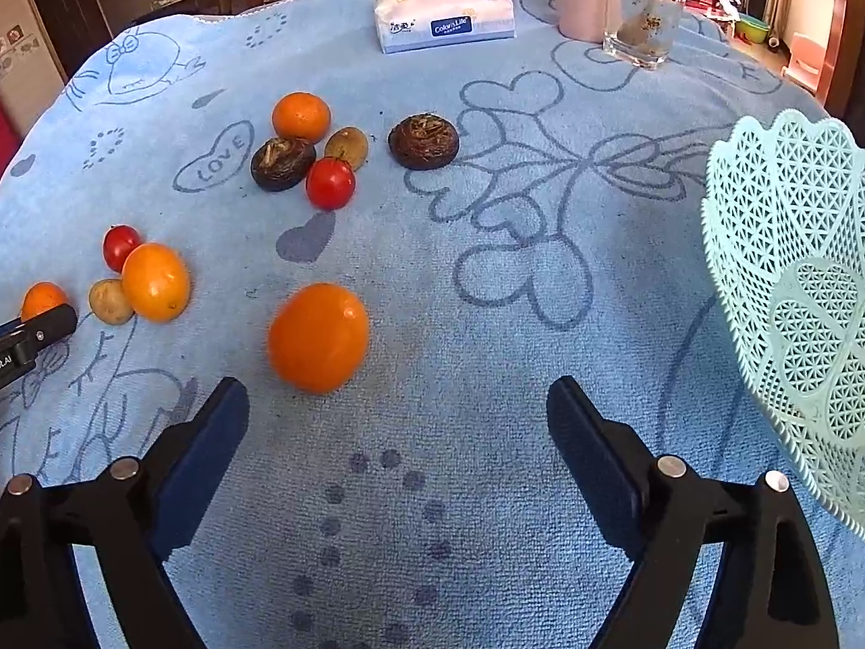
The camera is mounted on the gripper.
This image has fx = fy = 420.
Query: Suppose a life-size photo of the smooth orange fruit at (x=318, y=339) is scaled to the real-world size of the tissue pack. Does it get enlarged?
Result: yes
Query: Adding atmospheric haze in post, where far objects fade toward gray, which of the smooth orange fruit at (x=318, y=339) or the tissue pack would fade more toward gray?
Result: the tissue pack
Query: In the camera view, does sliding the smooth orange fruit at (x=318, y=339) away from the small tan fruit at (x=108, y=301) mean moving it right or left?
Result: right
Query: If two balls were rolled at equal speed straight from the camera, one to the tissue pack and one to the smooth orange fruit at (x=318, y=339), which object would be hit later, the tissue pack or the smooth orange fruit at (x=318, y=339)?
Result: the tissue pack
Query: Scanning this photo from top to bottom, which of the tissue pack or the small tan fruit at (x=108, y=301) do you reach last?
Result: the small tan fruit
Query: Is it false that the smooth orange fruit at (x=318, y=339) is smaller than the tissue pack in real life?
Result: no
